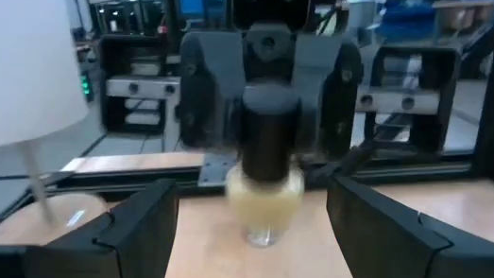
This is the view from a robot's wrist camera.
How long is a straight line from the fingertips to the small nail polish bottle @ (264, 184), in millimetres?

9 millimetres

